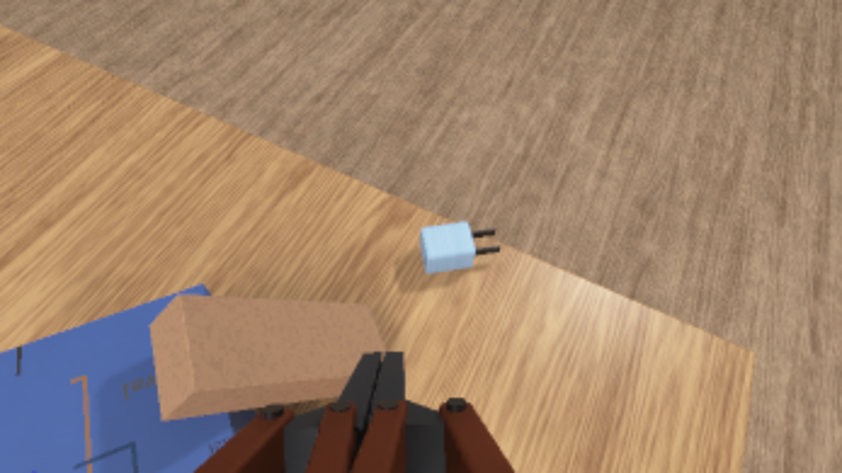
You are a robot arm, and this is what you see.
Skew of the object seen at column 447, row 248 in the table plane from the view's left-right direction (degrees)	10
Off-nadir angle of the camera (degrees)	30
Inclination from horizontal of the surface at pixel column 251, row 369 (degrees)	47
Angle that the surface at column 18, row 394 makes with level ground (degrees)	0
